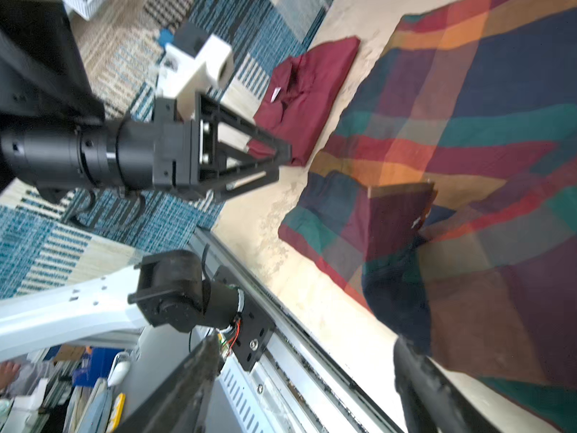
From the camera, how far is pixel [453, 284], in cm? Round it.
That's 19 centimeters.
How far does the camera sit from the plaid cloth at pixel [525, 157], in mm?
Depth: 195 millimeters.
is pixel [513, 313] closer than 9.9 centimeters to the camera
No.
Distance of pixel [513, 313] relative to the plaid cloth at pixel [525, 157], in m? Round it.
roughly 0.13 meters
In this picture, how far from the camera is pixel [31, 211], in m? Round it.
Its depth is about 0.49 meters.
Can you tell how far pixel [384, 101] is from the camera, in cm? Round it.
Estimated at 33 centimeters.
